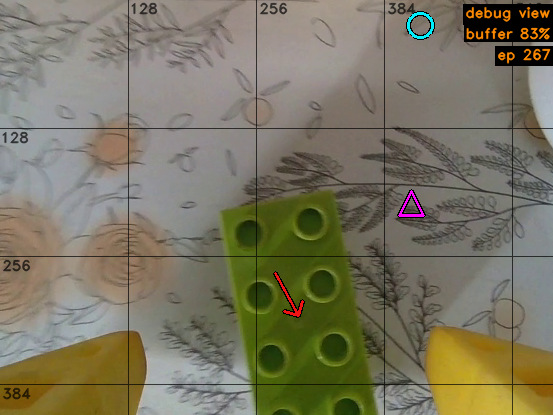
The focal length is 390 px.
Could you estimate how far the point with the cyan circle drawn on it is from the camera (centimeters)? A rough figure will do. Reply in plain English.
It's about 12 centimetres away.
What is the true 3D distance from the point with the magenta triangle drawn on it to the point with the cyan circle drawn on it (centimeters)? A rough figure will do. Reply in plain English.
I'd say 6 centimetres.
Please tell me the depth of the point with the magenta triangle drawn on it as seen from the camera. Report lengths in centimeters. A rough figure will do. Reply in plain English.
Looks like 12 centimetres.
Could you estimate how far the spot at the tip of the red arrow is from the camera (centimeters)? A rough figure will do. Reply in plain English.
It's roughly 10 centimetres from the lens.
